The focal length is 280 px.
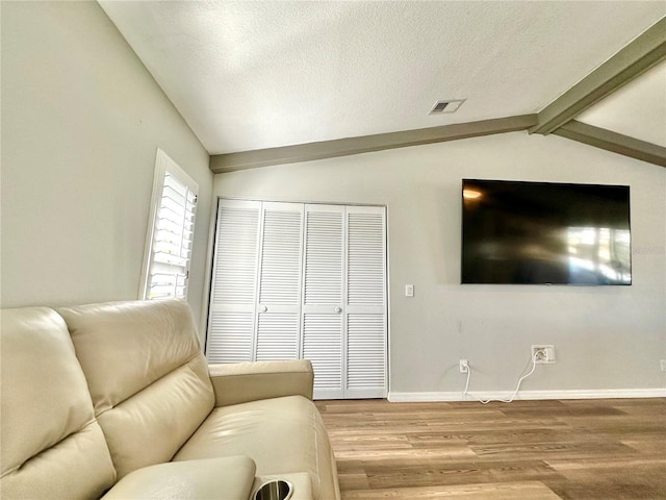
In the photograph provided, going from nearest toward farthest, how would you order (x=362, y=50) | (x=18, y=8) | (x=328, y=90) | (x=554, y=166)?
(x=18, y=8), (x=362, y=50), (x=328, y=90), (x=554, y=166)

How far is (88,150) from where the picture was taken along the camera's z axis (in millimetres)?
1247

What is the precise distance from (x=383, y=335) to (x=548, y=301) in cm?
177

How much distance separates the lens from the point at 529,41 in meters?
1.90

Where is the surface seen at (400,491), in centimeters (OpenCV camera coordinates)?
(36, 128, 150)

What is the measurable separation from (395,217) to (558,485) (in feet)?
7.34

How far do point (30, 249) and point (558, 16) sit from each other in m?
2.95

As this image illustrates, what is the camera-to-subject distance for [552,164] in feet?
10.3

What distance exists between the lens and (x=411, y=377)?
109 inches

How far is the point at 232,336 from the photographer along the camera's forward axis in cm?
272

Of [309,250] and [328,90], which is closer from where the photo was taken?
[328,90]

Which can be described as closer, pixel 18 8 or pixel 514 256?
pixel 18 8

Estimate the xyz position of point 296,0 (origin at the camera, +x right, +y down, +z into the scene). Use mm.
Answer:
(-179, -1210, 1371)

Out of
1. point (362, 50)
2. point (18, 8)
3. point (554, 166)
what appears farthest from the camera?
point (554, 166)

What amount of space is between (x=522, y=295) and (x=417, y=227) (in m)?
1.29

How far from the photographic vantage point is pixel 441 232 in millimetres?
2953

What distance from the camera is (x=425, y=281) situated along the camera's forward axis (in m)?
2.89

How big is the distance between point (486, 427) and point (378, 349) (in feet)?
3.42

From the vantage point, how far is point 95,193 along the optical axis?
130 cm

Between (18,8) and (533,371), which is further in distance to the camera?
(533,371)

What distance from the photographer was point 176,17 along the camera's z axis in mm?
1354

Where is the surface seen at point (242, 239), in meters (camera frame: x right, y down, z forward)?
(-0.91, -0.11, 2.85)

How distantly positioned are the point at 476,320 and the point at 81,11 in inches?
137
